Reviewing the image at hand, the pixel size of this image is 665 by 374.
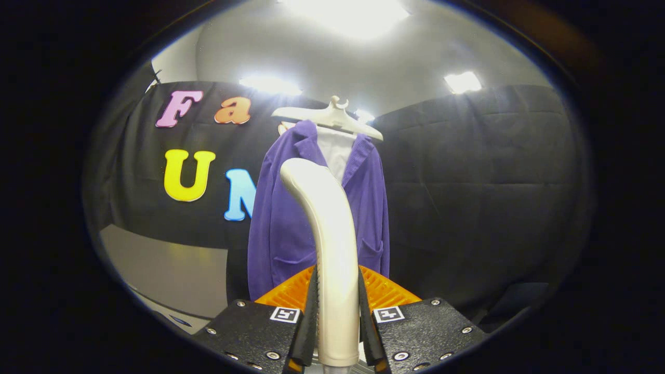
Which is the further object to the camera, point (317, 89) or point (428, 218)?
point (317, 89)

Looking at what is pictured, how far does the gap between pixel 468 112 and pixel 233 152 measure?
1.307m

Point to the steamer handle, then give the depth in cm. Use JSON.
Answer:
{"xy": [333, 249], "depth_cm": 11.7}

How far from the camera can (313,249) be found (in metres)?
0.405

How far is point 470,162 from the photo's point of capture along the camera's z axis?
1.977 feet

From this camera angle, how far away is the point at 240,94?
0.779 meters

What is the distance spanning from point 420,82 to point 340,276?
295.3 centimetres

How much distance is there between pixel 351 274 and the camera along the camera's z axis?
0.111 metres

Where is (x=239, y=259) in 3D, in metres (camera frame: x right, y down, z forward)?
(-0.538, 0.415, 0.762)

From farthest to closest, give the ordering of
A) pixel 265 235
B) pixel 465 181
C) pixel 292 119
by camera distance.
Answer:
pixel 465 181, pixel 292 119, pixel 265 235

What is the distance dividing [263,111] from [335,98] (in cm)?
66.7

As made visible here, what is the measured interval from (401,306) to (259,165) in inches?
38.42

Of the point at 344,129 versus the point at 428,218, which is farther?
the point at 428,218

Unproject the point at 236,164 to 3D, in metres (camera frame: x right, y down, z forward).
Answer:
(-0.545, -0.180, 0.801)

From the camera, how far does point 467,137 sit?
614mm

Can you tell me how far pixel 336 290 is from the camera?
101 millimetres

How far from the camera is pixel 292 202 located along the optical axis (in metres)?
0.391

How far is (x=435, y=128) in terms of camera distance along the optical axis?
2.603 ft
